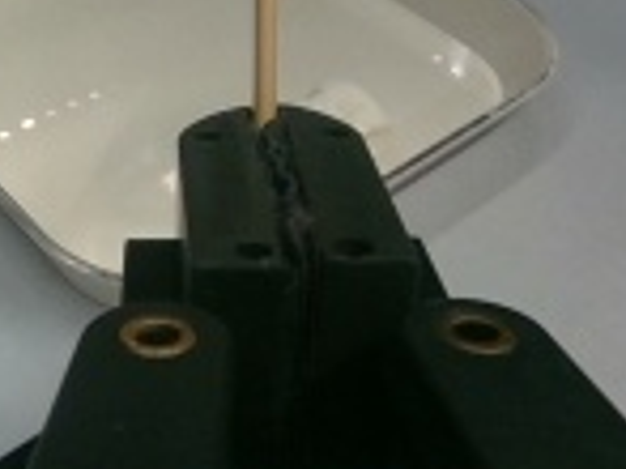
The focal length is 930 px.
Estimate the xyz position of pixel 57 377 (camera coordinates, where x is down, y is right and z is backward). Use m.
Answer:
(0.027, -0.049, -0.175)

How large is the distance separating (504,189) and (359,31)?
0.211ft

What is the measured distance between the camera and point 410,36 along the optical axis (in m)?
0.264

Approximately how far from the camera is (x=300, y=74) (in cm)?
24.7

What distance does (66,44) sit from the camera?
0.239m

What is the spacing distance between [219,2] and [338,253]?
199mm

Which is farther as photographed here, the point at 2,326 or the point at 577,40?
the point at 577,40

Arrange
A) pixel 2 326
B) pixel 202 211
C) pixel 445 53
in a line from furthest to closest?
pixel 445 53 → pixel 2 326 → pixel 202 211

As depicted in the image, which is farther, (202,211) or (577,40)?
(577,40)

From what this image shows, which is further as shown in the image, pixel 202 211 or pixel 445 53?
pixel 445 53

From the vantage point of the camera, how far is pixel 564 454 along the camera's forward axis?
6.4 cm

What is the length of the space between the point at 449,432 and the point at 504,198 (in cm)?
16.8

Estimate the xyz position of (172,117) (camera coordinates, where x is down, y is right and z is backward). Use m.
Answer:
(-0.029, -0.035, -0.227)

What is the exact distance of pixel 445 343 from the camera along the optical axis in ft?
0.244

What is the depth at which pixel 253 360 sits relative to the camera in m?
0.079

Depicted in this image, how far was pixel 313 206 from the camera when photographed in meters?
0.084

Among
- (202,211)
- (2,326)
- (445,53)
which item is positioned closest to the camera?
(202,211)

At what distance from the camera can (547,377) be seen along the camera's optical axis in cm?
7.1

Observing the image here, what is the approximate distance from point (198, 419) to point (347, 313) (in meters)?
0.019

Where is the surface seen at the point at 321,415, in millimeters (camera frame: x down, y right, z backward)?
(15, 0, -81)

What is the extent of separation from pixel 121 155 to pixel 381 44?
85mm

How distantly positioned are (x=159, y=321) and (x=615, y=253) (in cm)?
17.0

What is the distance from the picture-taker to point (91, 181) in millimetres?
208
